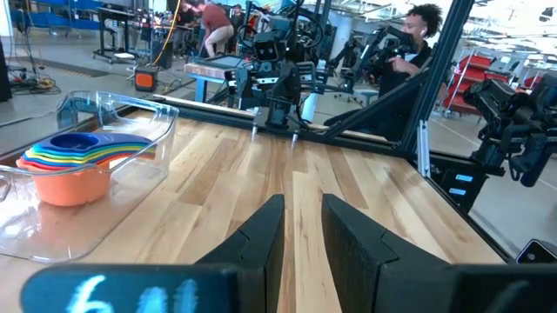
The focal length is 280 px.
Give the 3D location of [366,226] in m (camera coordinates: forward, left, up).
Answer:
(0.077, -0.024, -0.019)

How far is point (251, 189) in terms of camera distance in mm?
472

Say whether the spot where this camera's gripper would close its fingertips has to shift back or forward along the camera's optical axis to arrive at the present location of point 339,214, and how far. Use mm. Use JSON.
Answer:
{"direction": "back", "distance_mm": 24}

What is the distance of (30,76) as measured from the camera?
3.20 metres

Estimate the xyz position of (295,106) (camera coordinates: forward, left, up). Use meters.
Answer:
(0.750, -0.040, 0.139)

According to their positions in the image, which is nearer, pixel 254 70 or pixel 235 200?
pixel 235 200

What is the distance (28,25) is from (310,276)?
534.8cm

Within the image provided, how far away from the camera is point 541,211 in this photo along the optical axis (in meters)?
2.86

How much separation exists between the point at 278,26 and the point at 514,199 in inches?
141.70

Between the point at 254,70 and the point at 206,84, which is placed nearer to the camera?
the point at 254,70

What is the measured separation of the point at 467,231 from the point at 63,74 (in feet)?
15.18

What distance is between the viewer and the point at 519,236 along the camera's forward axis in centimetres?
234.0

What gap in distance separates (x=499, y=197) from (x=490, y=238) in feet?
10.67

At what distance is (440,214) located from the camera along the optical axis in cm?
51.1

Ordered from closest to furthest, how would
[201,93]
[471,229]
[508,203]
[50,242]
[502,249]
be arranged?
[50,242]
[502,249]
[471,229]
[201,93]
[508,203]

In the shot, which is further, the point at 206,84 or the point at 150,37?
the point at 150,37

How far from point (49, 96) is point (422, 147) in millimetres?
3625

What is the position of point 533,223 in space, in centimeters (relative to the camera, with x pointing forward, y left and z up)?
(258.9, -234.6, -60.3)

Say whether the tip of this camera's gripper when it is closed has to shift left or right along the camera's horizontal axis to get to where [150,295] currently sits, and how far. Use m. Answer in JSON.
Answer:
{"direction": "left", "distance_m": 0.027}

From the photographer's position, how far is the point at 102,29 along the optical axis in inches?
166.64

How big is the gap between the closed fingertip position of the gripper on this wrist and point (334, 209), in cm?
2.2

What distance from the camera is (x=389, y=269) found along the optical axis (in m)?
0.06

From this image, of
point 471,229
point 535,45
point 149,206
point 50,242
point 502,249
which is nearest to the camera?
point 50,242

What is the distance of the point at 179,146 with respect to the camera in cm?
57.9

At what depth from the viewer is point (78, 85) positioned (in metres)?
3.38

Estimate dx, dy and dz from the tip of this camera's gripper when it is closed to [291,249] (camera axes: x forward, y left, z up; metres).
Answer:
(0.245, -0.005, -0.095)

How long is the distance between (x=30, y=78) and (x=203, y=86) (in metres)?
2.69
